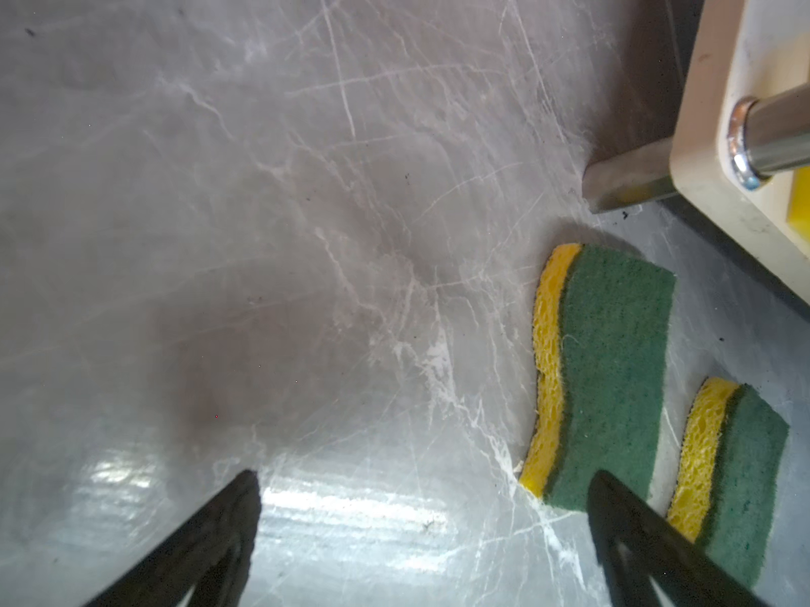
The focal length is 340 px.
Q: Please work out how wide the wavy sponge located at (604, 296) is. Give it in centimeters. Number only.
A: 6.4
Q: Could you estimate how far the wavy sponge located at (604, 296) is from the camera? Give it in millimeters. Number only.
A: 156
